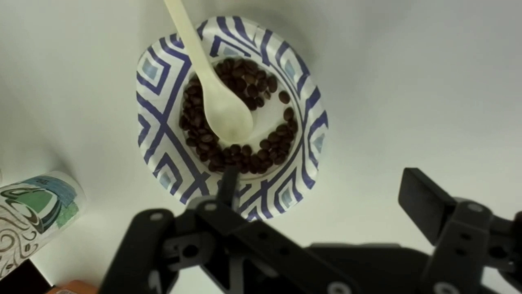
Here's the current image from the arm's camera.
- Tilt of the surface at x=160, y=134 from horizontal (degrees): 65
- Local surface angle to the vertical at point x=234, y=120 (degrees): 63
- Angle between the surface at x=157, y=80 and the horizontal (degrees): 62
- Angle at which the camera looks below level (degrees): 63
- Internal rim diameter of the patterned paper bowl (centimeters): 13
